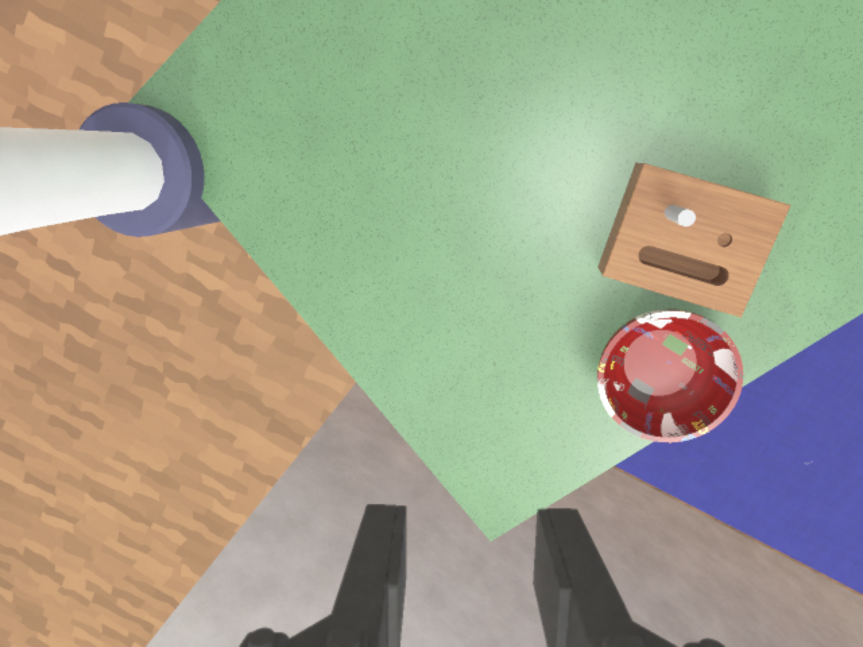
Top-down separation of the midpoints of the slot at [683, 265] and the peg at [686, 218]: 3.3 centimeters
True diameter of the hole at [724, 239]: 0.8 centimeters
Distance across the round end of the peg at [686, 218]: 0.9 centimeters
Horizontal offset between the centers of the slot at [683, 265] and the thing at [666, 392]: 7.0 centimeters
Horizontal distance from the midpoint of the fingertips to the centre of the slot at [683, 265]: 10.8 centimeters
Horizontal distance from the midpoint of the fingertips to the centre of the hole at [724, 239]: 13.4 centimeters
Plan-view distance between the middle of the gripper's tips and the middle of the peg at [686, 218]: 11.5 centimeters
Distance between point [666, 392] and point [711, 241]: 10.9 centimeters
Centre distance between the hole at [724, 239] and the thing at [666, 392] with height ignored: 8.9 centimeters
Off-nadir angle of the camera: 17 deg
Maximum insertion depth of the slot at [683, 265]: 2.0 centimeters
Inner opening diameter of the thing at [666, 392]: 7.9 centimeters
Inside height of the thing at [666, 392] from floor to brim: 3.0 centimeters
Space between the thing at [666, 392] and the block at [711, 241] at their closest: 0.6 centimeters
